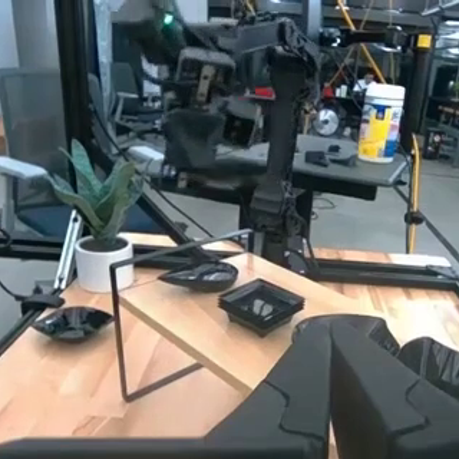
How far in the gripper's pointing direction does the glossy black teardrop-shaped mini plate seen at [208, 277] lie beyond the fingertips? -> 37.2 centimetres.
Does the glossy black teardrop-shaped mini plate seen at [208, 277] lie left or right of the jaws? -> Left.
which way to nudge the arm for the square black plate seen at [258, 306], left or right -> Left.
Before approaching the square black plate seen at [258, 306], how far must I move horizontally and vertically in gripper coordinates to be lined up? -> Left: 3.8 centimetres; down: 14.7 centimetres.
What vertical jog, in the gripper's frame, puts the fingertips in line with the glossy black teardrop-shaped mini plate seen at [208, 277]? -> Down: 13.8 centimetres.
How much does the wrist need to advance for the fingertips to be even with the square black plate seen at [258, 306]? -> 31.8 centimetres.
